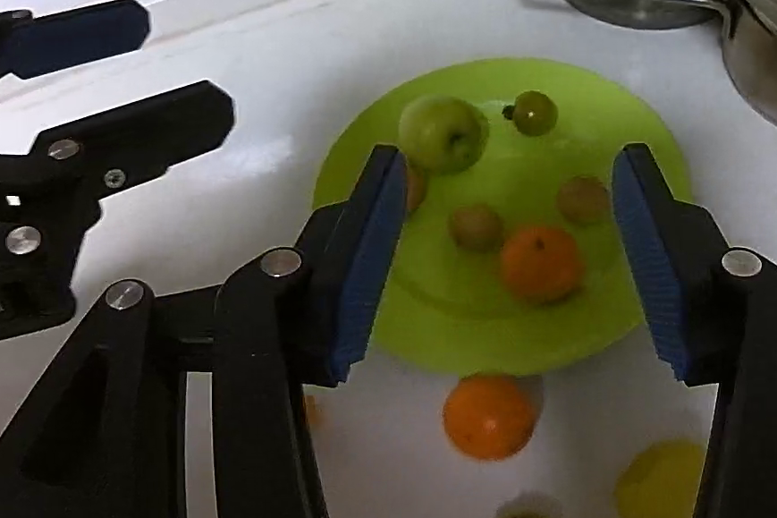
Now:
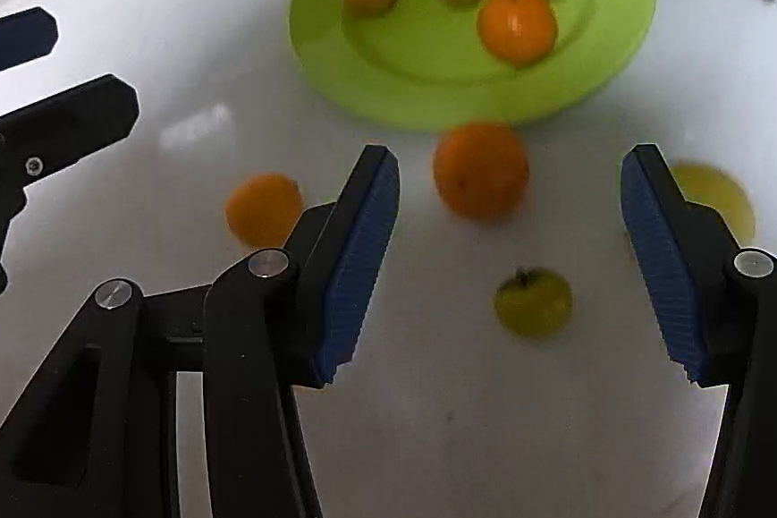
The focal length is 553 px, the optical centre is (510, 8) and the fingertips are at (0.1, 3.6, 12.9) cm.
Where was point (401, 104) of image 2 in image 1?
[416, 330]
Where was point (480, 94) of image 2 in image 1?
[495, 331]
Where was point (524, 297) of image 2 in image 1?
out of view
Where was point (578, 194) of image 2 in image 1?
[579, 439]
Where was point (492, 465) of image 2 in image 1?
out of view
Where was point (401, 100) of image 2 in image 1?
[417, 325]
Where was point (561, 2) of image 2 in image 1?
[587, 233]
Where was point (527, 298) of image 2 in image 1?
out of view
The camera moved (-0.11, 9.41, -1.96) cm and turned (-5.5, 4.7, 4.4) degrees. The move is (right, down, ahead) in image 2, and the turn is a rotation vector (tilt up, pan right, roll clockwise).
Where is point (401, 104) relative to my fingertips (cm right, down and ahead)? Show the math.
In image 1: (416, 330)
Lens distortion: too large to triangulate
Depth ~ 26.9 cm
Right of the camera ~ -5.4 cm
Down from the camera ~ 4.8 cm
Offset = (right, down, depth) - fingertips = (-5.4, 4.8, 26.9) - (0.1, 3.6, 12.9) = (-5.5, 1.2, 14.0) cm
Between the fingers? no
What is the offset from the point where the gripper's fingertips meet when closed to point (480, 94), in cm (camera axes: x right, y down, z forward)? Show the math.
In image 1: (495, 331)
Lens distortion: too large to triangulate
Depth ~ 27.3 cm
Right of the camera = (x - centre x) * depth / focal length = (480 - 510) * 27.3 / 553 = -1.5 cm
Down from the camera = (y - centre y) * depth / focal length = (94 - 8) * 27.3 / 553 = 4.2 cm
Offset = (right, down, depth) - fingertips = (-1.5, 4.2, 27.3) - (0.1, 3.6, 12.9) = (-1.6, 0.6, 14.4) cm
Between the fingers? no
